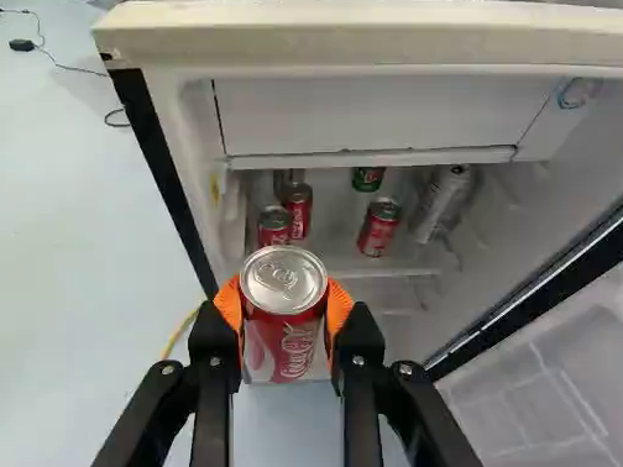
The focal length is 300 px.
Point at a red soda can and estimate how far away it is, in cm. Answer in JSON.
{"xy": [296, 200], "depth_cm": 50.1}
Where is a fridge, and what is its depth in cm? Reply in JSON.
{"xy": [318, 57], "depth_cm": 17.3}
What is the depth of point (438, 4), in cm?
18.2
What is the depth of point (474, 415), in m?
0.453
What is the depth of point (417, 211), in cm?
53.3
